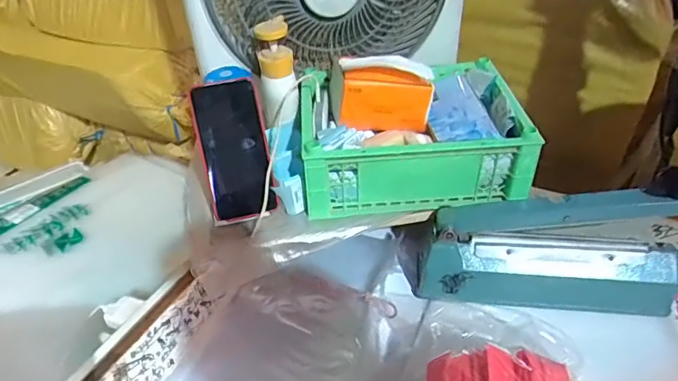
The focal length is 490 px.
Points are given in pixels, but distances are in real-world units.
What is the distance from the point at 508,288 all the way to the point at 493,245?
6.0 centimetres

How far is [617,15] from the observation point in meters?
0.818

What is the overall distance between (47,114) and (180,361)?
1.153 metres

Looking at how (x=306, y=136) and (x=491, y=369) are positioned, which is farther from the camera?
(x=306, y=136)

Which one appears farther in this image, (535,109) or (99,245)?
(535,109)

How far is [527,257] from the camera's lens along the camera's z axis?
605 millimetres

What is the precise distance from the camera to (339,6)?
0.664 m

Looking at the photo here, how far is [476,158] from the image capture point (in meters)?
0.604

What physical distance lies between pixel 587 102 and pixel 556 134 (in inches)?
11.90

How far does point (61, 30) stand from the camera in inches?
44.99

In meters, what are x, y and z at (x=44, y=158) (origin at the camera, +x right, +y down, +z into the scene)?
(-0.862, -0.095, 1.439)

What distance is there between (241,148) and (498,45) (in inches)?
26.04

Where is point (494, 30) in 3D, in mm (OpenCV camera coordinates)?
(319, -328, 1006)

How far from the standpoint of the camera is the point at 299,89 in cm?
68.2

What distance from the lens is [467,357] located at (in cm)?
47.4

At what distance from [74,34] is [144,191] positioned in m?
0.455

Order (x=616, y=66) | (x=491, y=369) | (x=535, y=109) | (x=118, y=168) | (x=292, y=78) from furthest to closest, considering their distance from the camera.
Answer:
(x=535, y=109) → (x=118, y=168) → (x=616, y=66) → (x=292, y=78) → (x=491, y=369)

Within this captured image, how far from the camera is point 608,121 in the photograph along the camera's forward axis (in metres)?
1.000

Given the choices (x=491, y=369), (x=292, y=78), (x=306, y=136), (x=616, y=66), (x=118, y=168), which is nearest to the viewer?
(x=491, y=369)

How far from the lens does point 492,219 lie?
68.8 centimetres

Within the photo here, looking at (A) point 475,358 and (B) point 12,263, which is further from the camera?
(B) point 12,263

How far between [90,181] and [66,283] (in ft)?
0.875

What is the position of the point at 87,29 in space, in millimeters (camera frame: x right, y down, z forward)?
(-571, -365, 1115)
